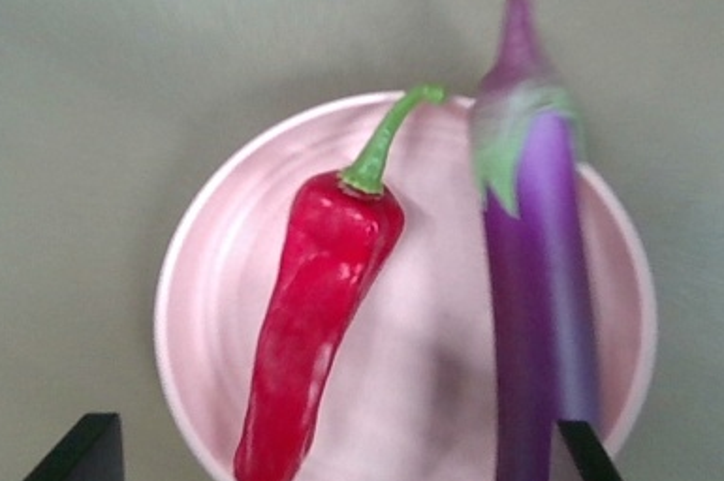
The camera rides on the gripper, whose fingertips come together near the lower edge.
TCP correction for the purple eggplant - Right by 2.5 in, up by 0.4 in.
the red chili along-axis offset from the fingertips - 4.2 in.
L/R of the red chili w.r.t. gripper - Left.
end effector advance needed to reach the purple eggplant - 3.5 in.
